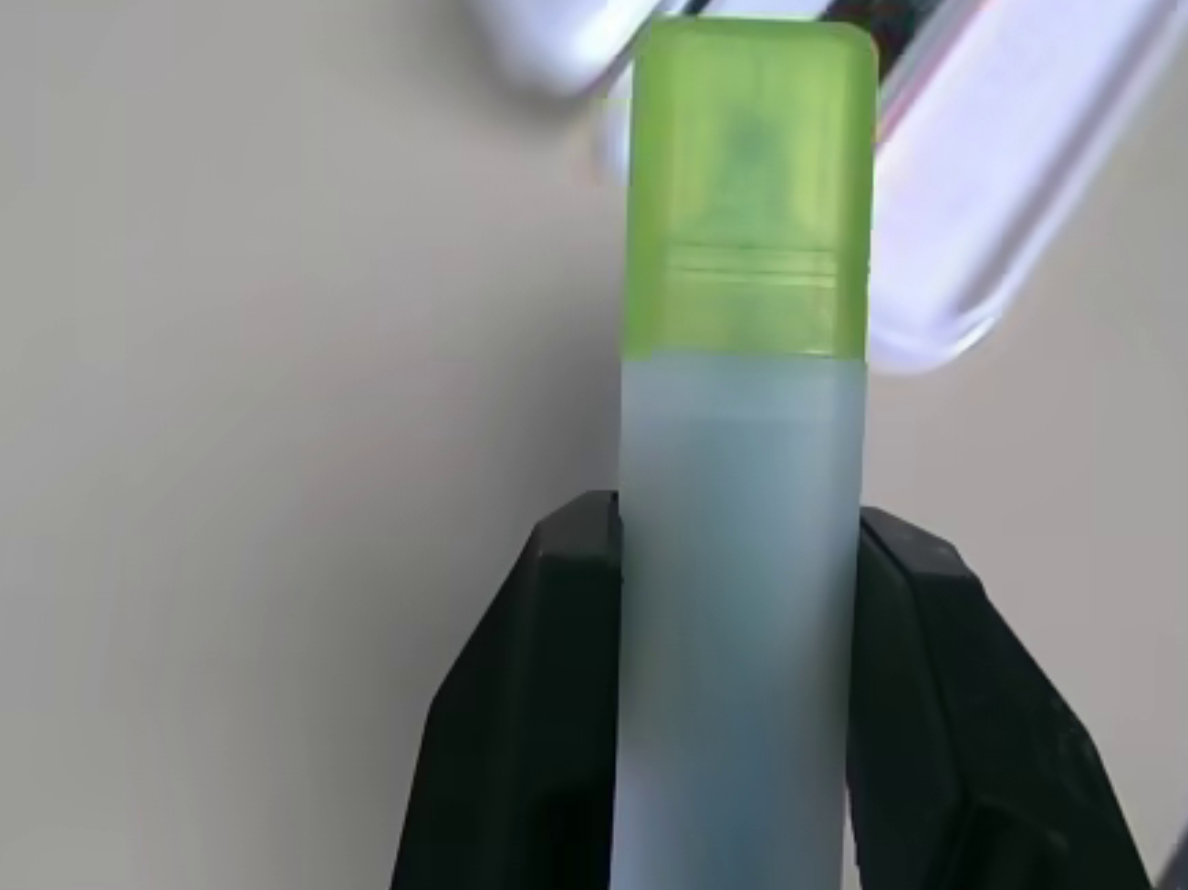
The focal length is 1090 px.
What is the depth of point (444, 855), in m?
0.07
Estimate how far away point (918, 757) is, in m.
0.09
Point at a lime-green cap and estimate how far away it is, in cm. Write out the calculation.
Location: (751, 108)
Edges: (745, 350), (757, 19)
Size in pixels = √((757 - 745)² + (350 - 19)²) = 331 px
True size ≈ 3.3 cm
Depth = focal length × true size / size in pixels = 1090 × 3.3 / 331 = 10.9 cm
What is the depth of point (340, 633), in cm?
19.9
